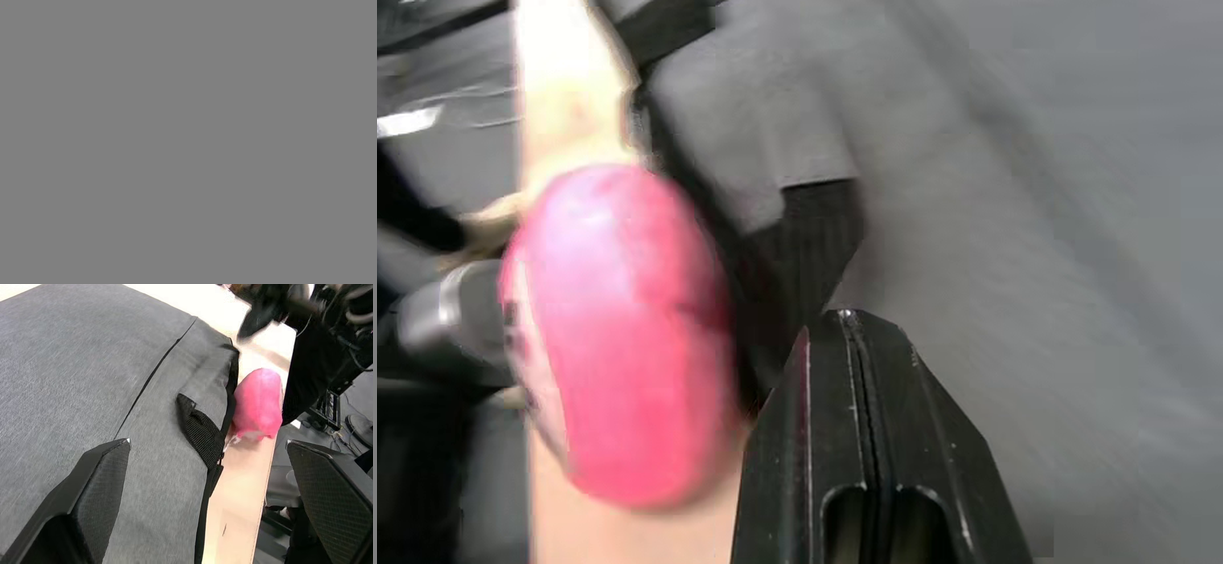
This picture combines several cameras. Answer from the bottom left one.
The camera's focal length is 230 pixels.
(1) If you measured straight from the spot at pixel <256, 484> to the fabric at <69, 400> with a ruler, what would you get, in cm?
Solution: 19.5 centimeters
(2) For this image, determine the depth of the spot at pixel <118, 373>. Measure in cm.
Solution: 23.7 centimeters
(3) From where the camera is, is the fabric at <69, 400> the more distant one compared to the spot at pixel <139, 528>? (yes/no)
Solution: yes
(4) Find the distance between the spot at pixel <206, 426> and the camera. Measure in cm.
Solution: 22.6 centimeters
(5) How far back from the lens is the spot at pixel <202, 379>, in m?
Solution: 0.277 meters
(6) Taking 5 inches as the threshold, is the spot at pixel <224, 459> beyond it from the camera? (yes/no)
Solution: yes
